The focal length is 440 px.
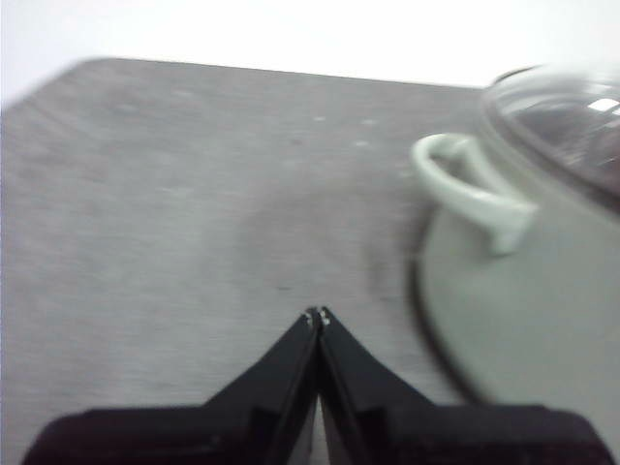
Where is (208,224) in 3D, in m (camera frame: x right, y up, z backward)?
(-0.088, 0.007, -0.355)

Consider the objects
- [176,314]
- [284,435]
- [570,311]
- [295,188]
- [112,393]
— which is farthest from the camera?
[295,188]

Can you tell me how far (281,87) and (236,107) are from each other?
0.10m

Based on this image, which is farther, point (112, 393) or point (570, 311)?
point (112, 393)

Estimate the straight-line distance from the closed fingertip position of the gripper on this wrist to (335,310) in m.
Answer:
0.16

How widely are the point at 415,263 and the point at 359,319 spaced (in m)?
0.08

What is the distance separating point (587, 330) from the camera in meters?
0.17

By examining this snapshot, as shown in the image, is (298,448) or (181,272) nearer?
(298,448)

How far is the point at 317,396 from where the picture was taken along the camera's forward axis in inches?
4.76

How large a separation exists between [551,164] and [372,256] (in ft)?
0.59

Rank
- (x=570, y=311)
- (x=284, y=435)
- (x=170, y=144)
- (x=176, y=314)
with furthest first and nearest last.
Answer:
(x=170, y=144) > (x=176, y=314) > (x=570, y=311) > (x=284, y=435)

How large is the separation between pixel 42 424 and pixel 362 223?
0.846ft

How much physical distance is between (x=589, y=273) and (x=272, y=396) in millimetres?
141

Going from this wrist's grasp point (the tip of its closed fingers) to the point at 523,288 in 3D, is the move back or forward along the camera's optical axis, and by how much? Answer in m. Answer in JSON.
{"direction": "forward", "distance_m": 0.062}

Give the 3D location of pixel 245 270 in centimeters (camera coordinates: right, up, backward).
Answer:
(-5.1, -2.7, -31.4)

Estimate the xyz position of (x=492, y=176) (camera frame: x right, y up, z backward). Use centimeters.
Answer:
(7.9, 2.5, -19.8)

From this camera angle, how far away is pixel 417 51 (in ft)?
2.37

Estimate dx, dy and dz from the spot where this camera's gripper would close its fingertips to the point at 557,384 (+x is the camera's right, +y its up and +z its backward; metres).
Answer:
(0.104, -0.039, -0.059)

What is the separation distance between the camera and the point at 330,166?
1.501 ft

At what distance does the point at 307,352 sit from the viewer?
0.338 feet

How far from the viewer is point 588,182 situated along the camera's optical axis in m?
0.16

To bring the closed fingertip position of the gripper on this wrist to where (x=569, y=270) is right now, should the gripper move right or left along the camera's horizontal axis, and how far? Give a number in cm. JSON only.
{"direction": "right", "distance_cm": 9.9}

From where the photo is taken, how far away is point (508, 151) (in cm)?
19.4

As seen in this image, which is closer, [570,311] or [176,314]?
[570,311]

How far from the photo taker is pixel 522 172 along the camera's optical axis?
18.4cm

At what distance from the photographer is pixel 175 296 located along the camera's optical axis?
0.29 m

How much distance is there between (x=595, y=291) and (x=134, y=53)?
0.73 meters
